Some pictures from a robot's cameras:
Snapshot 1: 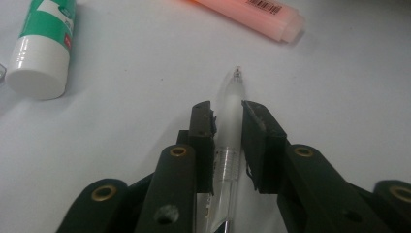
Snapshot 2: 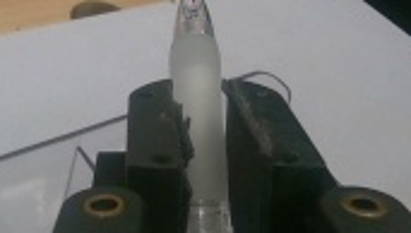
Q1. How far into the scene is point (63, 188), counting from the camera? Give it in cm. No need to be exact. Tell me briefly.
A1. I'd estimate 26 cm.

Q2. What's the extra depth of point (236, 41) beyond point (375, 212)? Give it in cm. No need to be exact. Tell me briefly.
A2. Roughly 33 cm.

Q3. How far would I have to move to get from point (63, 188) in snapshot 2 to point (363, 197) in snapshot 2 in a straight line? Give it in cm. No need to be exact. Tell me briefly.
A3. Somewhere around 20 cm.

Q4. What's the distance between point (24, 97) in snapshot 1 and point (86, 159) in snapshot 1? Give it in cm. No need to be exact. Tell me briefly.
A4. The distance is about 6 cm.

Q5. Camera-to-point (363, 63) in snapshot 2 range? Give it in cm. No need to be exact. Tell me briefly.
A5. 44 cm.

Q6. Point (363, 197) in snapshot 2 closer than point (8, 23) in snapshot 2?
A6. Yep

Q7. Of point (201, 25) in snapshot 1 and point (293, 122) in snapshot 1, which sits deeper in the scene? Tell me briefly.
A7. Point (201, 25) in snapshot 1, I'd say.

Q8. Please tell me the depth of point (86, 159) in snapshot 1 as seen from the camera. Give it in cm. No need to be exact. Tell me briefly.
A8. I'd say 11 cm.

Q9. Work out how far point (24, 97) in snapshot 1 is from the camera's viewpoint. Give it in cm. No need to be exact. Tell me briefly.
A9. 13 cm or so.

